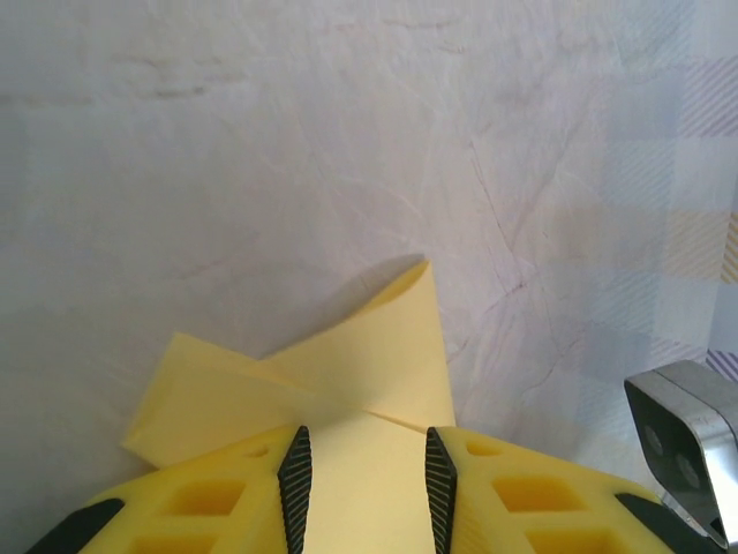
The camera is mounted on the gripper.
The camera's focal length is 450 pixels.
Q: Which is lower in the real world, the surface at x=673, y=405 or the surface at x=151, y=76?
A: The surface at x=151, y=76.
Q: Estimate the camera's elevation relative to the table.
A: Around 7.2 cm.
